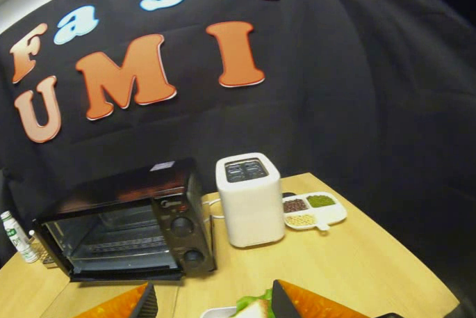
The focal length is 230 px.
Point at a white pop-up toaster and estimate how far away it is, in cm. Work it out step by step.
Position in the image: (249, 200)
Endpoints: (221, 205), (282, 194)
Apparent size = √((282 − 221)² + (205 − 194)²) = 62 px
Actual size ≈ 11.3 cm
Depth = focal length × actual size ÷ apparent size = 230 × 11.3 ÷ 62 = 41.9 cm
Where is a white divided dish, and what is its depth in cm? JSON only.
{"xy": [315, 209], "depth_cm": 46.6}
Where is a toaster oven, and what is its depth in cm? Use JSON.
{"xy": [130, 225], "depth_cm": 53.7}
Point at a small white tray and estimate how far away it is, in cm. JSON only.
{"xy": [216, 316], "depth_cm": 26.3}
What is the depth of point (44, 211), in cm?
37.1
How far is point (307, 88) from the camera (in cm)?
64.8
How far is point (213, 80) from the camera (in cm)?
65.2
